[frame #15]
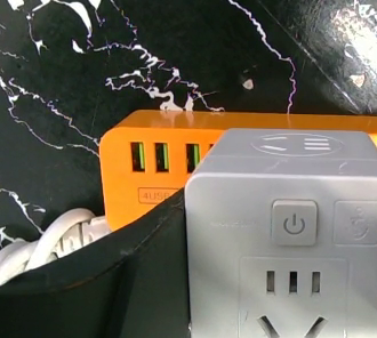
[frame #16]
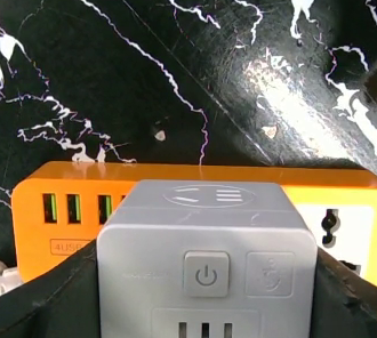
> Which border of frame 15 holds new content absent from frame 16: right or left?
left
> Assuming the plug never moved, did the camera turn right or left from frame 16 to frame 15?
left
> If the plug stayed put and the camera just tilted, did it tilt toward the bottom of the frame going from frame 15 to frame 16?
no
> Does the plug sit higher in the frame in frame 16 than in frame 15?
no
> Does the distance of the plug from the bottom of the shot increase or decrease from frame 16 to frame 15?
increase
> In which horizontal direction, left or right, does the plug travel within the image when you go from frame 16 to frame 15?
right
